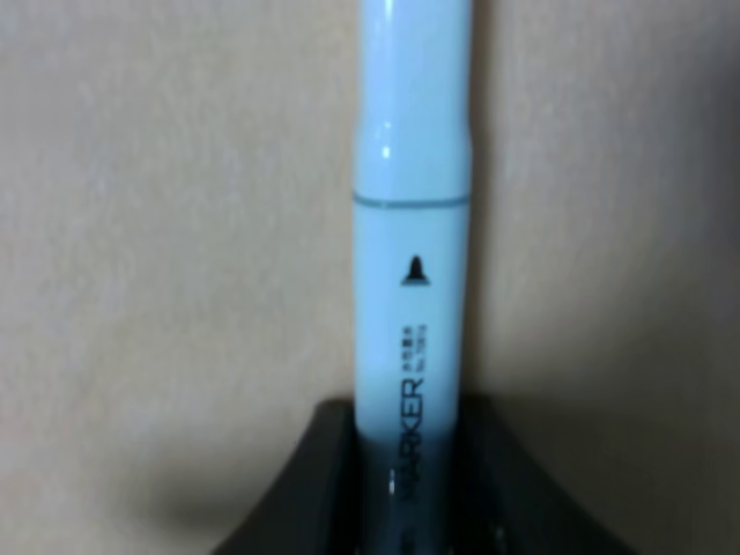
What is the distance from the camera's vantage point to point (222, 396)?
120 millimetres

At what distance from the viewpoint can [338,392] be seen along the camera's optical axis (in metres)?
0.119

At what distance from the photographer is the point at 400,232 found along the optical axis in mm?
92

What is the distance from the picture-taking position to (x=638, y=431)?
0.120 m

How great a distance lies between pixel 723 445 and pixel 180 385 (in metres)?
0.093

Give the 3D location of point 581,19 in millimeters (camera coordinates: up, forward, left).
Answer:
(35, 98, -29)

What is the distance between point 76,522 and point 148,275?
0.171 feet

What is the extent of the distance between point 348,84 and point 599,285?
5.0 centimetres

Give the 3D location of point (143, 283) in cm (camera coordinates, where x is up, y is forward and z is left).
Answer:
(-0.2, 11.3, 3.6)

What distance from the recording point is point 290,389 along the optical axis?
119 millimetres

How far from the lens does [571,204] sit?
10.7 centimetres

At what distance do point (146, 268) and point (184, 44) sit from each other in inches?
1.38

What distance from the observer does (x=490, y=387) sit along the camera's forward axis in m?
0.119

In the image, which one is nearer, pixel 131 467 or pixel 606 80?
pixel 606 80

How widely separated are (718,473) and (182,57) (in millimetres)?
111

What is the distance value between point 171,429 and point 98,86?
2.29 inches

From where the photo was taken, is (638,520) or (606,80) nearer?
(606,80)

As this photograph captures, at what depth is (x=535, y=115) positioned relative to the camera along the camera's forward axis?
0.102m

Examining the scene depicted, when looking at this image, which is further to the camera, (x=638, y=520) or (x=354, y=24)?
(x=638, y=520)

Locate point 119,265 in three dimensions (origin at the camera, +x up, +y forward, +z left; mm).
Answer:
(1, 112, 39)

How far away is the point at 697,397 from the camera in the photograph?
118mm
